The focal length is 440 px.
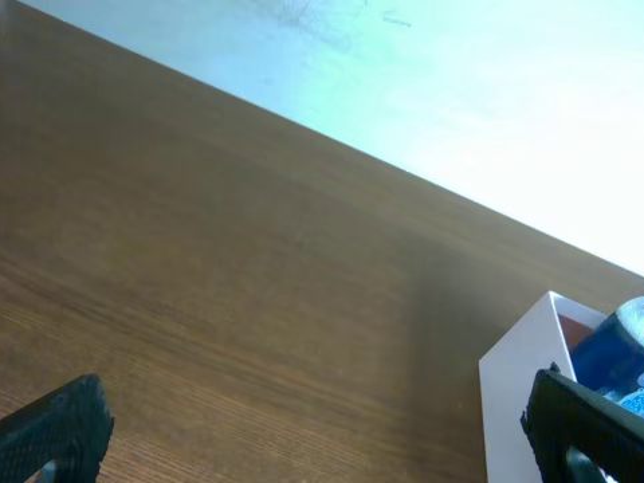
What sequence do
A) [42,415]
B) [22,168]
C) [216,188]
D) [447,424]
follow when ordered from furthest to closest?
1. [216,188]
2. [22,168]
3. [447,424]
4. [42,415]

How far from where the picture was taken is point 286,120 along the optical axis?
2.016 ft

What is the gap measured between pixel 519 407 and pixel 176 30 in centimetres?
59.6

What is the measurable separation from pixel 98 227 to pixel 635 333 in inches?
15.05

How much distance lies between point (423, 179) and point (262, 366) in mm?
417

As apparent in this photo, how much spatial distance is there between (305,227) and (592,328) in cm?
25.8

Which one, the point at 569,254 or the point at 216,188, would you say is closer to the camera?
the point at 216,188

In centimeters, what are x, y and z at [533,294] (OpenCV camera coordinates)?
(23.9, 6.0, 49.0)

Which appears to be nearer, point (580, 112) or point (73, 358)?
point (73, 358)

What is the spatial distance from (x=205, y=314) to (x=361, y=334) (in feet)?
0.40

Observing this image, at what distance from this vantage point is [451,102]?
1.850 ft

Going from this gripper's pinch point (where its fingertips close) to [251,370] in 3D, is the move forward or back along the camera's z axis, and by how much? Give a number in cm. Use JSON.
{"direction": "forward", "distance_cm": 19.4}

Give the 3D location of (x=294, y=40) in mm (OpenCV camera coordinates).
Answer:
(-36, -260, 564)

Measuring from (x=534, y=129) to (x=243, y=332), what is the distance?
1.520ft

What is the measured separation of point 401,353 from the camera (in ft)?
1.14

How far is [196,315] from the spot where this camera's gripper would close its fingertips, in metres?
0.23

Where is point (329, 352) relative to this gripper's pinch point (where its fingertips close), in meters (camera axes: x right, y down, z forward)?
(0.006, 0.048, 0.229)

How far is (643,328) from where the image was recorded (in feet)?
0.88

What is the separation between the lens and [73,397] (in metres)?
0.08

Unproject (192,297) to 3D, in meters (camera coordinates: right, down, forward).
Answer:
(-0.095, 0.041, 0.319)

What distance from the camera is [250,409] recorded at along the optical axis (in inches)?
10.55

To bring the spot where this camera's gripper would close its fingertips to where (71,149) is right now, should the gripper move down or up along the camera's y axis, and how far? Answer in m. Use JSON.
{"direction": "up", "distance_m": 0.119}

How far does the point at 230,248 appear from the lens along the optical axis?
37.3cm

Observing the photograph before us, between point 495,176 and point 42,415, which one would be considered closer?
point 42,415

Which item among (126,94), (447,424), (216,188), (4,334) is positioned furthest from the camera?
(126,94)

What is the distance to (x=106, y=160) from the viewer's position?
1.330ft

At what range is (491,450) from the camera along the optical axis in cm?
29.7
